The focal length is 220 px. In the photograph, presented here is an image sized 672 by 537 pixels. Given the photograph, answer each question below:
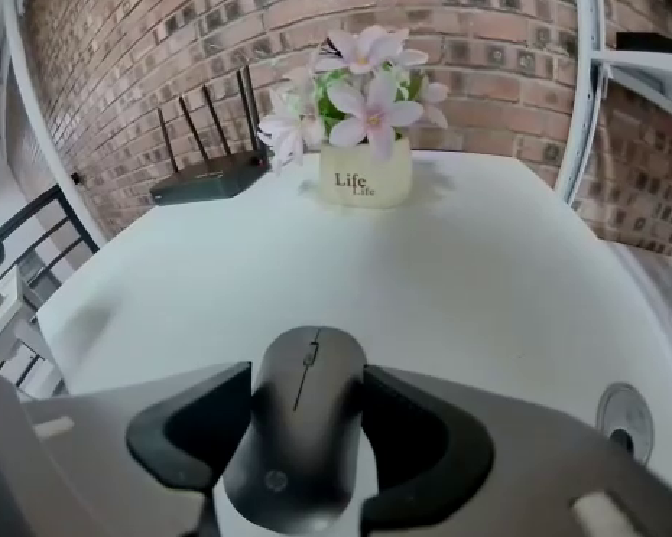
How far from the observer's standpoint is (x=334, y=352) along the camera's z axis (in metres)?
0.109

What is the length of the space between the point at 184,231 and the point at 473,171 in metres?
0.494

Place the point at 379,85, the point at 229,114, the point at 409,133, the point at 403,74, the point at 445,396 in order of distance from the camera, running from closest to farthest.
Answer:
the point at 445,396, the point at 379,85, the point at 403,74, the point at 409,133, the point at 229,114

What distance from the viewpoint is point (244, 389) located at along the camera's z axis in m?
0.082

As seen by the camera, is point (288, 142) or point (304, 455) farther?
point (288, 142)

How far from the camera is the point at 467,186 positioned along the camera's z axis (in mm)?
292

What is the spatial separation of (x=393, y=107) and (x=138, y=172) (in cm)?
109.4

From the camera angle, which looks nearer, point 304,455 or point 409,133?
point 304,455

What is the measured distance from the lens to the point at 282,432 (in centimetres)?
7.9

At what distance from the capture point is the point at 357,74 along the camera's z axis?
5.15 inches

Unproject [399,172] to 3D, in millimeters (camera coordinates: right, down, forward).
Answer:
(77, -112, 242)

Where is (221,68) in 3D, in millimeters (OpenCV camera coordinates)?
(-274, -508, 379)

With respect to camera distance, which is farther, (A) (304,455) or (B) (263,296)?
(B) (263,296)

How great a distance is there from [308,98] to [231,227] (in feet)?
0.622

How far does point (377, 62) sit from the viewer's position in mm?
132

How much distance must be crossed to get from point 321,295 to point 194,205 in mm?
348

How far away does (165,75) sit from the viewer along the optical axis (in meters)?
0.390

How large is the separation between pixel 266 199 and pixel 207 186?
13.1 cm

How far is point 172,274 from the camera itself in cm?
21.3

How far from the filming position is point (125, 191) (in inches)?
30.78

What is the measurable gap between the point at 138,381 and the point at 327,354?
0.524 ft

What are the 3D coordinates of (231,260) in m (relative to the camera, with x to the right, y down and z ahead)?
(-0.114, -0.008, 0.222)

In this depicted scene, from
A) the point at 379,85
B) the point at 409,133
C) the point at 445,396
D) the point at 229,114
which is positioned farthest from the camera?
the point at 229,114
